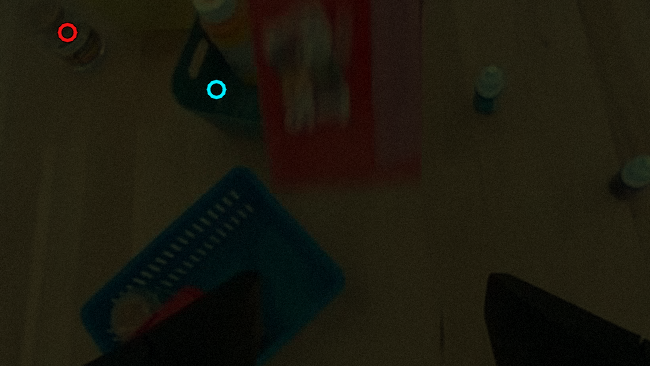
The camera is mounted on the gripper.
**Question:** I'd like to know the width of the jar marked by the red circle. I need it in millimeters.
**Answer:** 37

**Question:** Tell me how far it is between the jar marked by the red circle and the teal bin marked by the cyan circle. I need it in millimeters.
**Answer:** 145

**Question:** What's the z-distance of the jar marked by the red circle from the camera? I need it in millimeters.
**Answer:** 442

